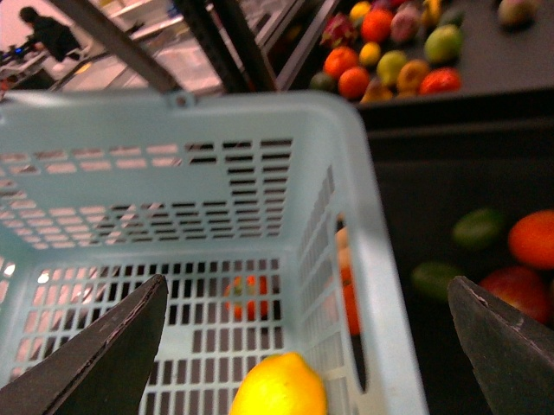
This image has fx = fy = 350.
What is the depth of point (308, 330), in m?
0.328
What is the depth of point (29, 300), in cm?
36.8
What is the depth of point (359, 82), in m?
0.950
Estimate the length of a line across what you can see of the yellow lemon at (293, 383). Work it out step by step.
Real span ≈ 6.9 cm
Opposite edges: (241, 383), (323, 383)
Apparent span = 323 − 241 = 82 px
